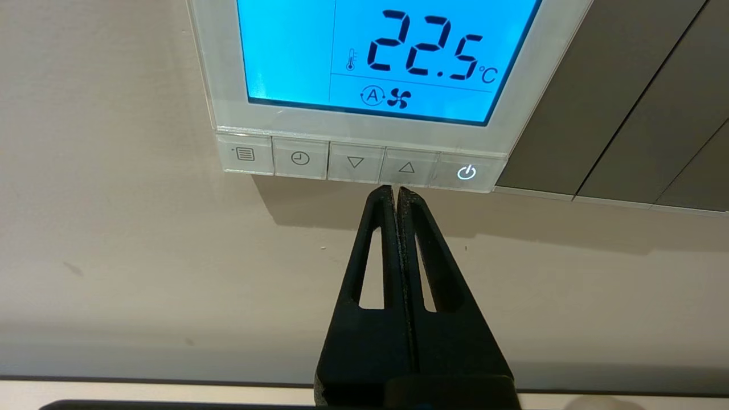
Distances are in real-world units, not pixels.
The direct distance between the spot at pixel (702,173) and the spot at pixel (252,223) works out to 16.4 cm.
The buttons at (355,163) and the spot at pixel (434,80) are 3.3 cm apart.
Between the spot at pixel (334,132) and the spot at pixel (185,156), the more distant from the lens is the spot at pixel (185,156).
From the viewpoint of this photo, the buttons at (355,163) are 11.2 cm away.
